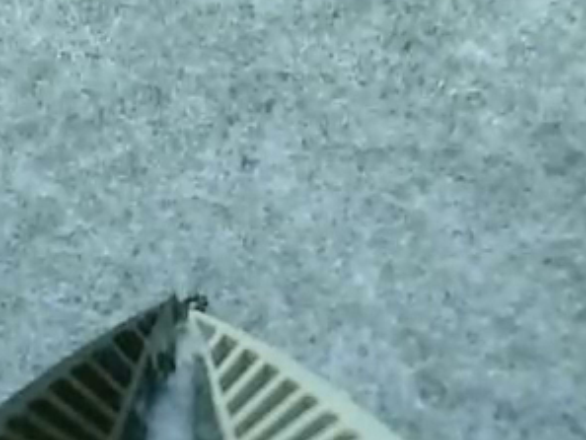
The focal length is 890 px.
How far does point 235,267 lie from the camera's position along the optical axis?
0.133 m

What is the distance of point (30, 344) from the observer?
0.423ft

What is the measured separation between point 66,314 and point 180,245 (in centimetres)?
2.0

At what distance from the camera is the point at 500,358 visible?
0.136 meters

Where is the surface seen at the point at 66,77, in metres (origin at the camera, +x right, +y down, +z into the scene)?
(-0.035, -0.022, 0.133)

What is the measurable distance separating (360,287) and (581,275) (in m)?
0.033

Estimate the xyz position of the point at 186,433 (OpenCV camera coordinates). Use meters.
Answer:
(-0.015, 0.030, 0.125)

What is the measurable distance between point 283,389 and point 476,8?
6.9 centimetres

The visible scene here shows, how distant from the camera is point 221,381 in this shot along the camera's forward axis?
111 millimetres

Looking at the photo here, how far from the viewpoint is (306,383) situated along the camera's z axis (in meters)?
0.106

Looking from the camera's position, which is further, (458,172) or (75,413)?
(458,172)

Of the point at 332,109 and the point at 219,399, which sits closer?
the point at 219,399

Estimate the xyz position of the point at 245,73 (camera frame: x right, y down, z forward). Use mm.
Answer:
(-7, -22, 136)

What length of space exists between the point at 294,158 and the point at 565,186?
41mm

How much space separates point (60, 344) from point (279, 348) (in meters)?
0.032

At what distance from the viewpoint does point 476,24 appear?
140 mm

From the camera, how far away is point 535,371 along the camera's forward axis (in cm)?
13.6

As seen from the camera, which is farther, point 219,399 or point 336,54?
point 336,54

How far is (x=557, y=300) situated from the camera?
0.137 m

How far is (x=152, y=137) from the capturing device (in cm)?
13.4
